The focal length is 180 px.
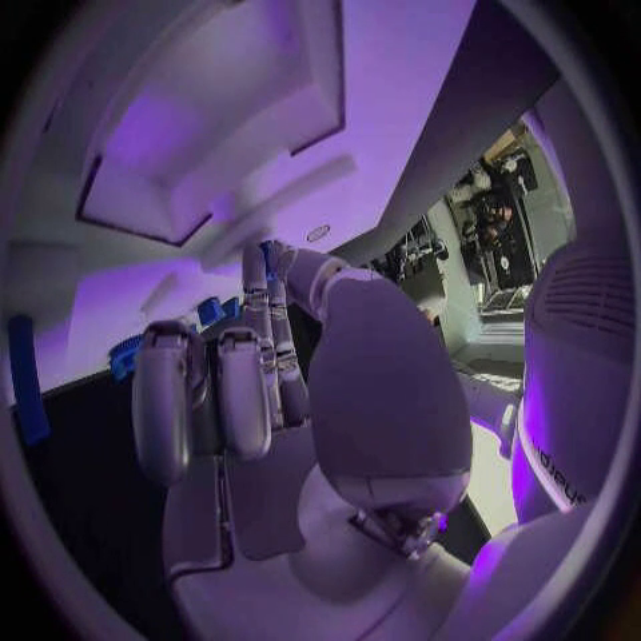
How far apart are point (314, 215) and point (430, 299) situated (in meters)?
1.61

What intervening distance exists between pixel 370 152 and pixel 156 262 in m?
0.13

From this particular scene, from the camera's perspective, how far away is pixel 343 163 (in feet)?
0.28

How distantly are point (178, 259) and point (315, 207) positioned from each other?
0.09 metres

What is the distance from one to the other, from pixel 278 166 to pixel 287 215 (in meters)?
0.04

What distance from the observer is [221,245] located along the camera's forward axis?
10.1 centimetres

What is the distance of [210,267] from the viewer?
0.12 metres

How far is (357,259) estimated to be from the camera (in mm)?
441

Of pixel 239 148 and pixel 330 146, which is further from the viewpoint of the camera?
pixel 330 146

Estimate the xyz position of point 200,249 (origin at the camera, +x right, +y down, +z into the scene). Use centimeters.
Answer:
(-6.9, -3.4, 9.3)

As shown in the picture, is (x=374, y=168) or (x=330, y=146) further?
(x=374, y=168)

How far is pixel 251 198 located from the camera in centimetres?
8.0

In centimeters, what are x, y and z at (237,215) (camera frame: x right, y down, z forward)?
(-4.2, -4.5, 8.5)

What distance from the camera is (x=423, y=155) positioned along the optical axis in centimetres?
10.5

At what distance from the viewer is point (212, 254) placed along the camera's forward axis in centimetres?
10.5

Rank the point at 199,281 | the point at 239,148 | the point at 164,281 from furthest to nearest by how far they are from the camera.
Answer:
1. the point at 199,281
2. the point at 164,281
3. the point at 239,148

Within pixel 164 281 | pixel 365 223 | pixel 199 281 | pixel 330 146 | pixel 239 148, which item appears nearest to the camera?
pixel 239 148

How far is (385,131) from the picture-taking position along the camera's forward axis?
0.07m

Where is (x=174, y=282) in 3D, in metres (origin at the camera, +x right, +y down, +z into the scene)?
(-0.101, -0.022, 0.104)

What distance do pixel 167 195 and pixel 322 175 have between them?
0.08 meters

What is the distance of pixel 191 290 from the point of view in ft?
0.42

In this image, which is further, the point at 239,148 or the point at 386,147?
the point at 386,147
